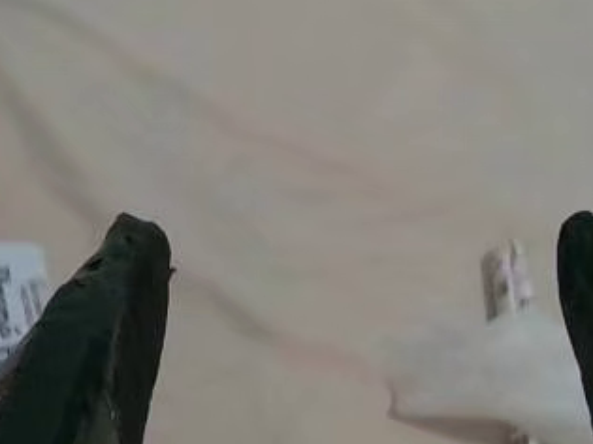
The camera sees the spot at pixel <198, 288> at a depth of 43.5 cm.
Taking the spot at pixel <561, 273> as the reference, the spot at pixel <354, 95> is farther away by 43.5 cm.
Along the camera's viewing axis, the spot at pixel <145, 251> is 9.5 cm out.
